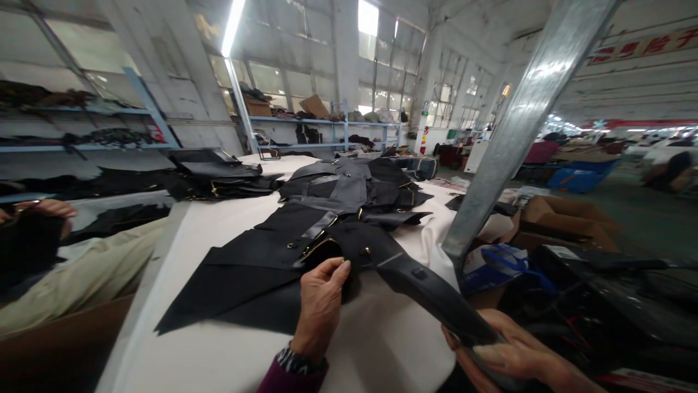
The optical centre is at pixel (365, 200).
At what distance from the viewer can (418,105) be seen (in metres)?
5.371

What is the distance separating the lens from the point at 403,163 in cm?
215.5

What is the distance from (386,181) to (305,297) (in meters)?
0.676

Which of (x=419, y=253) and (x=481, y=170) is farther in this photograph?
(x=419, y=253)

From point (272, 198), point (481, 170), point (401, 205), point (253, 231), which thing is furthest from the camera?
point (272, 198)

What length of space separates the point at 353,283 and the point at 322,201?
40.4 centimetres

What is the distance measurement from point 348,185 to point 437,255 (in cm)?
47.7

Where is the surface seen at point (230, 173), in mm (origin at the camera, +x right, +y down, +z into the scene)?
(-734, -195, 924)

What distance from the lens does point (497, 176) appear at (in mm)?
310

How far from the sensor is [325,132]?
3.970 m

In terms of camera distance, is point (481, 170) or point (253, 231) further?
point (253, 231)

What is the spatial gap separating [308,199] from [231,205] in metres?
0.386

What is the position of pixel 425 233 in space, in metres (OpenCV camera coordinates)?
(0.181, 0.130, 0.499)

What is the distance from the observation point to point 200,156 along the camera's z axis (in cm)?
91.0

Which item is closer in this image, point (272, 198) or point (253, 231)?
point (253, 231)

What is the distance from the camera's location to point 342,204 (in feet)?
2.100

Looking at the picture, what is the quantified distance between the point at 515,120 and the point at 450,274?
0.431 m

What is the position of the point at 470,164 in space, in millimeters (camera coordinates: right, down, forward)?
(231, -101, 368)

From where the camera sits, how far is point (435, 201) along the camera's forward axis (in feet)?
2.549

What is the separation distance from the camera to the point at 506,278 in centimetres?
68.2

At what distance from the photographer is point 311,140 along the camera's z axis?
3.941m

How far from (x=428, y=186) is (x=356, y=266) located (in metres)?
0.867

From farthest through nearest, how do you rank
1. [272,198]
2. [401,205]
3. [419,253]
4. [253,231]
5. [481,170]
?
[272,198], [401,205], [253,231], [419,253], [481,170]
